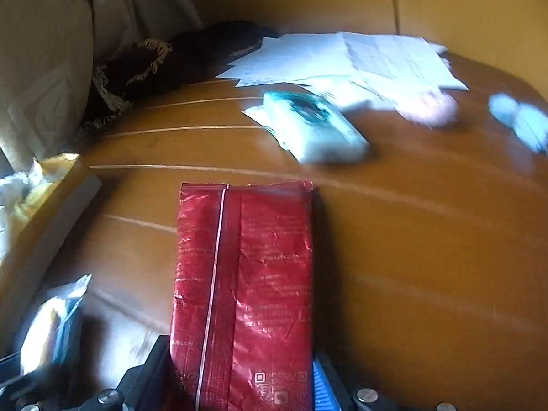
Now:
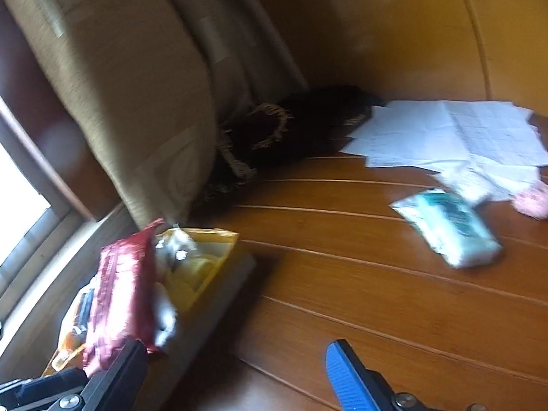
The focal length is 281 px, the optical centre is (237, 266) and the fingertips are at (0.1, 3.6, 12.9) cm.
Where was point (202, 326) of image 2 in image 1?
[45, 249]
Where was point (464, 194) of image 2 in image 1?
[335, 100]
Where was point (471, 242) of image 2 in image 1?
[321, 132]
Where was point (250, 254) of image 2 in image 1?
[98, 176]
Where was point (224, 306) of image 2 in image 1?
[66, 229]
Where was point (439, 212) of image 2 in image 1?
[283, 105]
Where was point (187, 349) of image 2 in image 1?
[27, 273]
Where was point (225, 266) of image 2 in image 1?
[62, 187]
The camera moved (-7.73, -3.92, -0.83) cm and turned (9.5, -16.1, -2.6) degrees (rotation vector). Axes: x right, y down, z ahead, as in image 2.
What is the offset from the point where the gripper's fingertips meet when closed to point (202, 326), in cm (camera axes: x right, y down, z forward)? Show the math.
Same point in image 1: (45, 249)
Lens distortion: too large to triangulate
Depth ≈ 25.5 cm
Right of the camera ≈ -3.2 cm
Down from the camera ≈ 5.6 cm
Offset = (right, down, depth) - fingertips = (-3.2, 5.6, 25.5) - (0.1, 3.6, 12.9) = (-3.3, 2.0, 12.6) cm
Between the fingers? no
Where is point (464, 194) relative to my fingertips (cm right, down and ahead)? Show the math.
Same point in image 1: (335, 100)
Lens distortion: too large to triangulate
Depth ≈ 21.2 cm
Right of the camera ≈ 23.3 cm
Down from the camera ≈ -7.5 cm
Offset = (right, down, depth) - fingertips = (23.3, -7.5, 21.2) - (0.1, 3.6, 12.9) = (23.2, -11.1, 8.3) cm
Between the fingers? no
